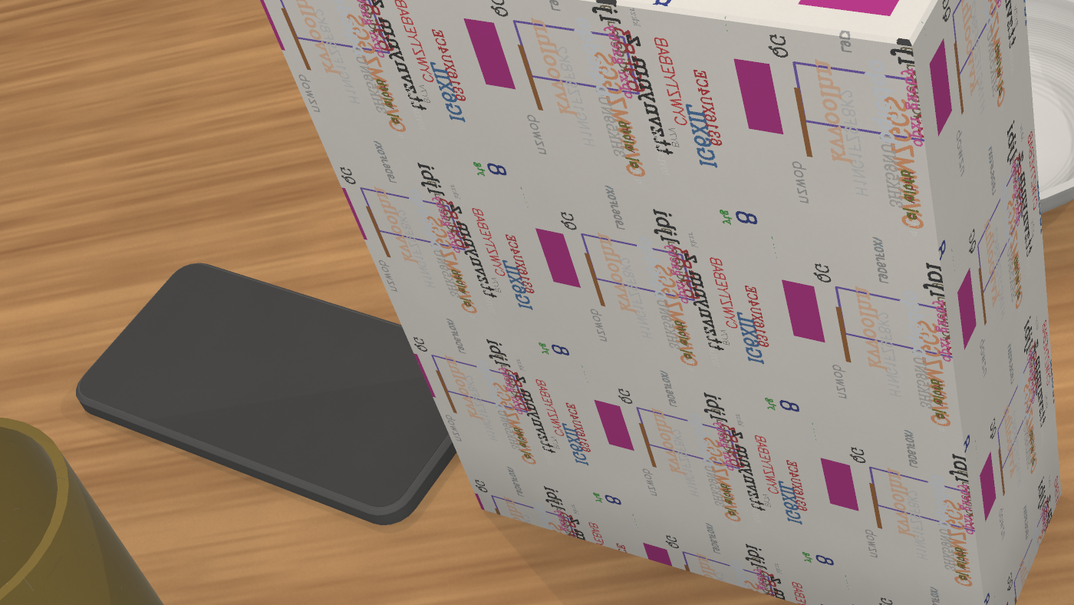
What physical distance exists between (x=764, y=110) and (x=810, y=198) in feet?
0.078

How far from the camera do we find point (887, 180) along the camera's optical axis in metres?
0.370

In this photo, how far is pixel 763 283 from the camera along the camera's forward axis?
1.358 ft

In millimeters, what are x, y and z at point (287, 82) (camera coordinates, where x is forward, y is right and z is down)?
(733, -98, -86)

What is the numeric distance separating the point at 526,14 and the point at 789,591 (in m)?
0.198

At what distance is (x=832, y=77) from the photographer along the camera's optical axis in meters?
0.356

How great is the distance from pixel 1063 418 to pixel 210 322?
28.1 centimetres

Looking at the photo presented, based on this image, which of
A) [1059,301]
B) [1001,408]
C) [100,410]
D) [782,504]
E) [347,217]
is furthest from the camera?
[347,217]

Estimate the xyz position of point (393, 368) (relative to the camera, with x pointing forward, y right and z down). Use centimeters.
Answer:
(60.0, -4.6, 2.1)

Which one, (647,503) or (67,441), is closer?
(647,503)

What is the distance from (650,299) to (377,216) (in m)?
0.076

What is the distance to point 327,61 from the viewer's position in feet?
1.414

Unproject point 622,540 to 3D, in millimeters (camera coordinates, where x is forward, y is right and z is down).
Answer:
(534, 24, 68)

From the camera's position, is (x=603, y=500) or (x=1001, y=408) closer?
(x=1001, y=408)

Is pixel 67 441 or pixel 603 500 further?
pixel 67 441

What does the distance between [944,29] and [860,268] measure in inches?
2.37

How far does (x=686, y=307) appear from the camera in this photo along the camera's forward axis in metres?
0.435

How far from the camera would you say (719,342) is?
43.8 cm

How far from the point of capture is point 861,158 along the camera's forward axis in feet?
1.212

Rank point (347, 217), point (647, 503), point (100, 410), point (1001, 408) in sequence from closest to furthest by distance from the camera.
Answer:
point (1001, 408), point (647, 503), point (100, 410), point (347, 217)

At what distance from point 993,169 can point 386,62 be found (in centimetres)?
13.5

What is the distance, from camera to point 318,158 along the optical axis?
696 millimetres

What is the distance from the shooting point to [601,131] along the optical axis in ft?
1.319
